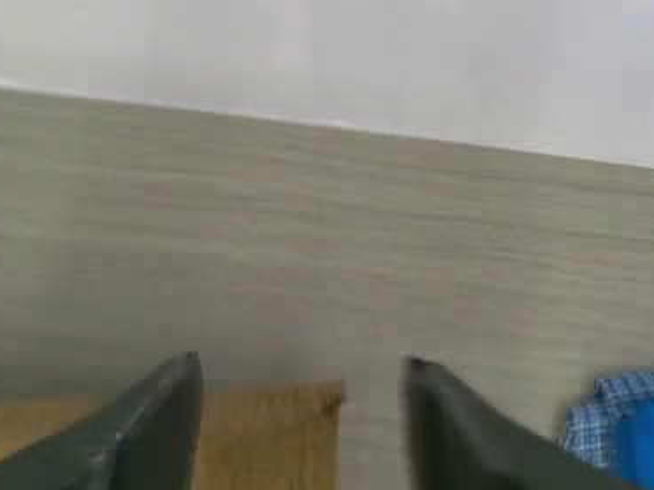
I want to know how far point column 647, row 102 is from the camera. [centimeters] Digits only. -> 29.3
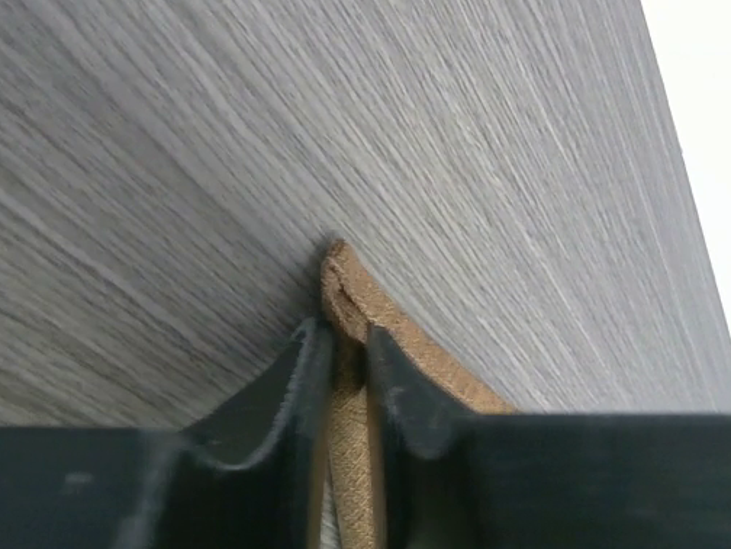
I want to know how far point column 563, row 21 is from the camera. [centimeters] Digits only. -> 20.1
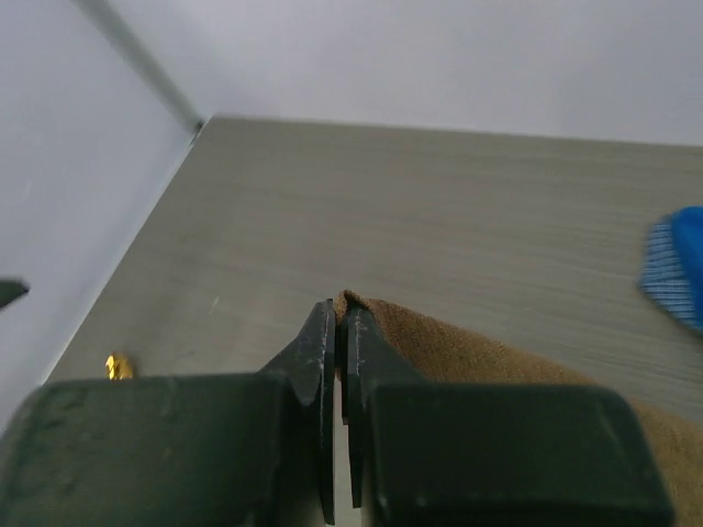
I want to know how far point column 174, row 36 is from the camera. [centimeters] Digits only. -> 69.5
